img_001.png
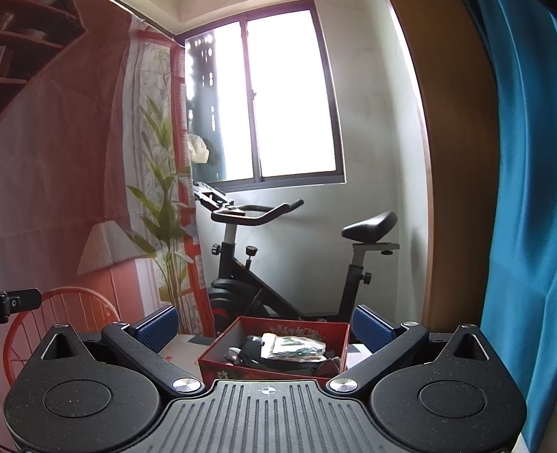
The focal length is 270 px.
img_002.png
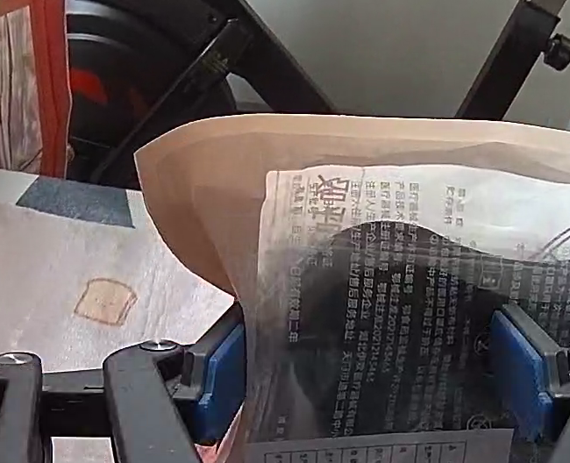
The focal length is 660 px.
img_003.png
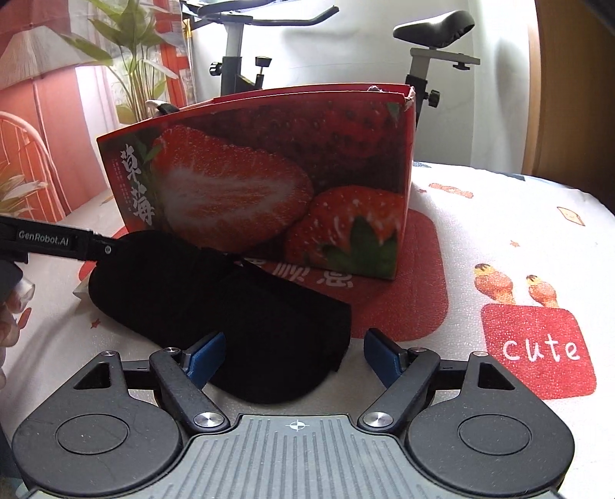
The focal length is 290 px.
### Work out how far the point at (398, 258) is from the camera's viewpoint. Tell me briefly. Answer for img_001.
The point at (398, 258) sits about 1299 millimetres away.

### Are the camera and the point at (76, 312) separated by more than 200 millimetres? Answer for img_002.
Yes

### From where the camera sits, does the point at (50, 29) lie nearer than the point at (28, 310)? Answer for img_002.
No

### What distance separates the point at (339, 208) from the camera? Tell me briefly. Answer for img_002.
Maybe 128 millimetres.

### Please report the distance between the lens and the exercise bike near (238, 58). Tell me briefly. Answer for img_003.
Looks like 732 millimetres.

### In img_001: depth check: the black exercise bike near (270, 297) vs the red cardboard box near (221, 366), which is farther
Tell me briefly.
Probably the black exercise bike.

